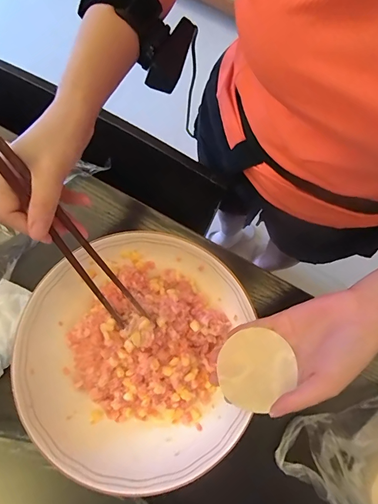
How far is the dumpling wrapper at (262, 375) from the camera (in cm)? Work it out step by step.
Opposite edges: (256, 326), (256, 414)
Real size ≈ 8.2 cm
Size in the image = 414 - 326 = 88 px
Focal length ≈ 360 px
Depth = focal length · real size / size in the image = 360 · 8.2 / 88 = 33.5 cm
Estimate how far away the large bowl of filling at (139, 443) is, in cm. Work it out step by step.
Opposite edges: (134, 230), (132, 497)
Real size ≈ 30.2 cm
Size in the image = √((134 - 132)² + (497 - 230)²) = 267 px
Depth = focal length · real size / size in the image = 360 · 30.2 / 267 = 40.7 cm
